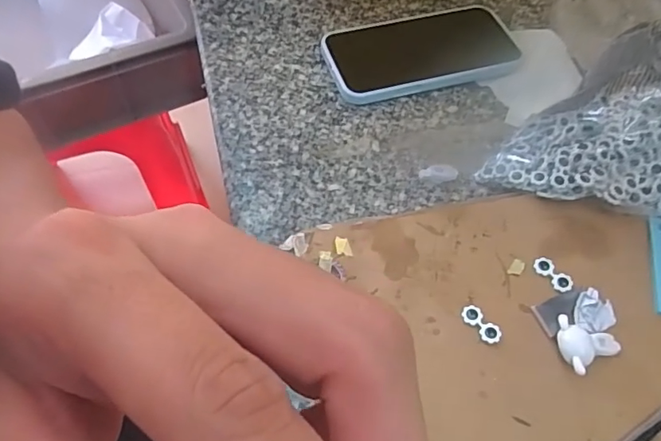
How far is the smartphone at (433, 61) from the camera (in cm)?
44.3
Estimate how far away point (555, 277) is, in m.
0.330
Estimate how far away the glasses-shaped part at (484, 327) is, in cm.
31.2
